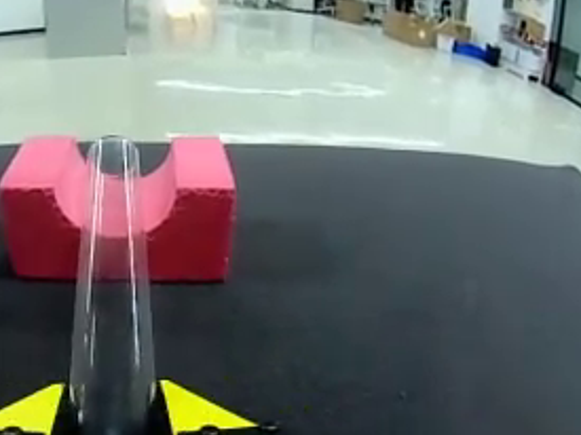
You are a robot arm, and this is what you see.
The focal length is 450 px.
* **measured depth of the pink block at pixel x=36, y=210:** 0.13 metres
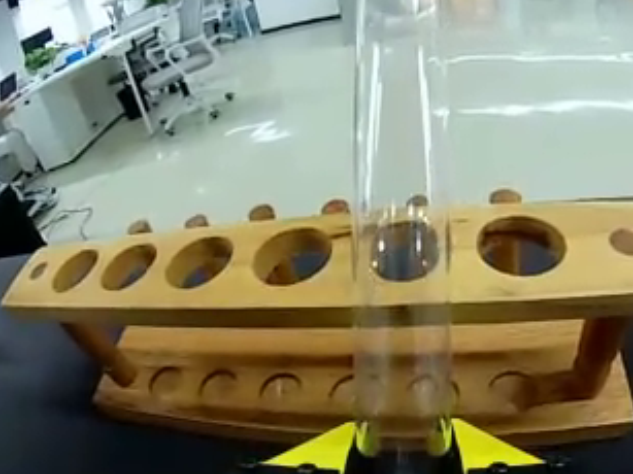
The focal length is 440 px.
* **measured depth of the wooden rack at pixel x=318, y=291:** 0.10 metres
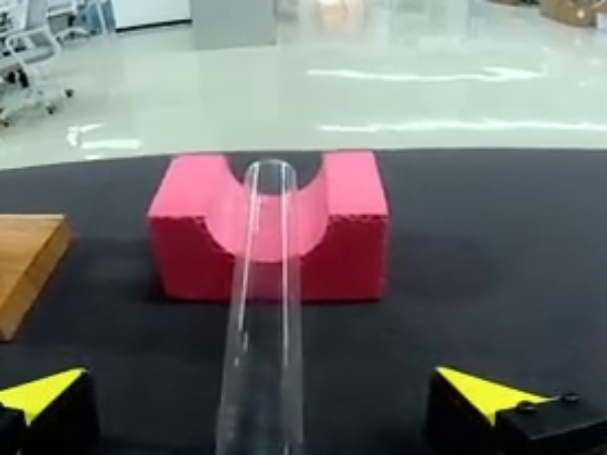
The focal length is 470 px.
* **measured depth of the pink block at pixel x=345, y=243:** 0.15 metres
